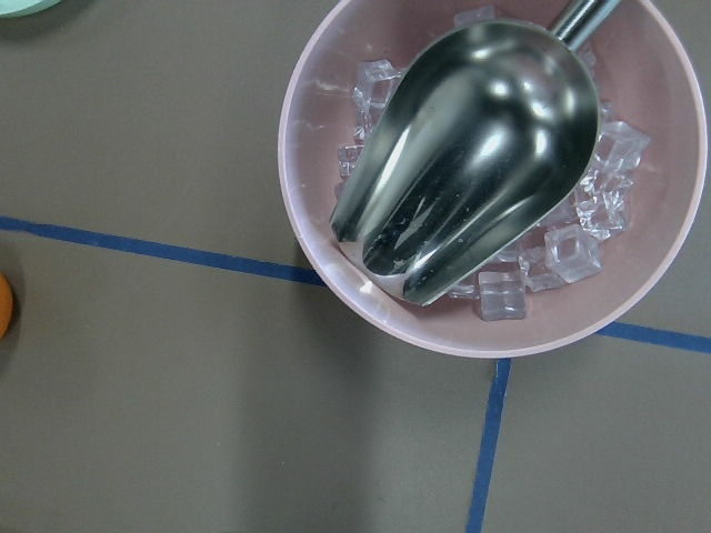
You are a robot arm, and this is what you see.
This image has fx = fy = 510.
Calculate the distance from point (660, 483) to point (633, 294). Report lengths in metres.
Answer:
0.169 metres
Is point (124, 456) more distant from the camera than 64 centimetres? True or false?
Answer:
false
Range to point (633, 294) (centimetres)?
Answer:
23.9 centimetres
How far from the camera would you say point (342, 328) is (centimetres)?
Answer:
34.7 centimetres
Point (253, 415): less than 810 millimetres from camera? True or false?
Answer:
true
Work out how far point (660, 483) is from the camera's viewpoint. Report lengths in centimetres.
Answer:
32.9 centimetres
